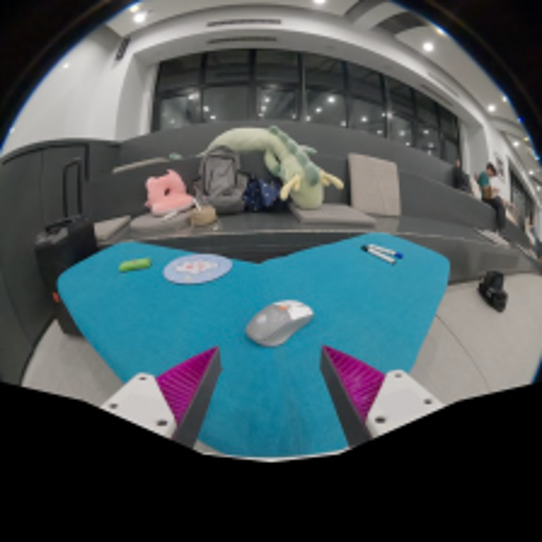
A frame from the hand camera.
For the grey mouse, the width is 6.0cm.
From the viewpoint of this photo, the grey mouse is 32.7cm away.
